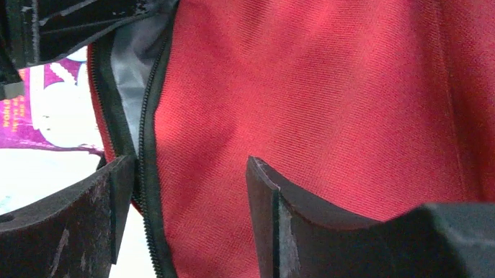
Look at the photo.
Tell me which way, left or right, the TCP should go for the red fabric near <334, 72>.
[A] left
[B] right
B
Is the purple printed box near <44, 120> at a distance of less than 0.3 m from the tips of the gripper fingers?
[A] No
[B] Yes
B
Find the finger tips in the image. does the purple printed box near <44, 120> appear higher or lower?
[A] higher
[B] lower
A
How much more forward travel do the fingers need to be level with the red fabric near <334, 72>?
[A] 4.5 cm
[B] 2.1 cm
A
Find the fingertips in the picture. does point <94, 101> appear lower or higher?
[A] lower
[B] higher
B
